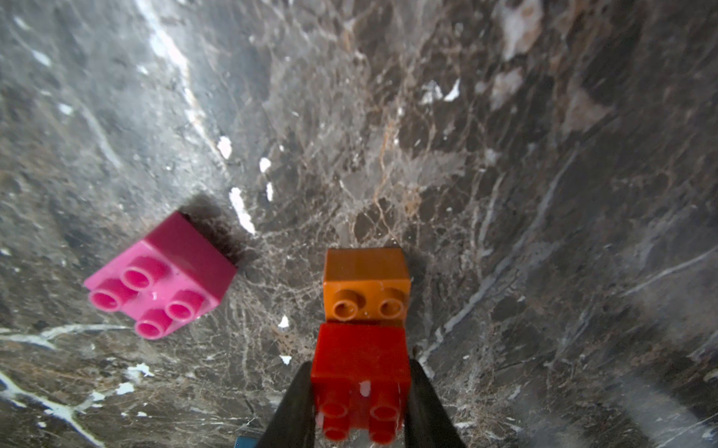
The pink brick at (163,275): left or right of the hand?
left
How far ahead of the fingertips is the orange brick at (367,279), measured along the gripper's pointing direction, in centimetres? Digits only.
1.0
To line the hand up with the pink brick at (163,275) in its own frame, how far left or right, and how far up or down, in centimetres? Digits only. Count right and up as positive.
(-6.5, 3.7)
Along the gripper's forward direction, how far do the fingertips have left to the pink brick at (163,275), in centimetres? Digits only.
0.6
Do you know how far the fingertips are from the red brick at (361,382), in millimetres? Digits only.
17
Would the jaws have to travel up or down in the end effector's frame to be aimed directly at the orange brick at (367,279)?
up
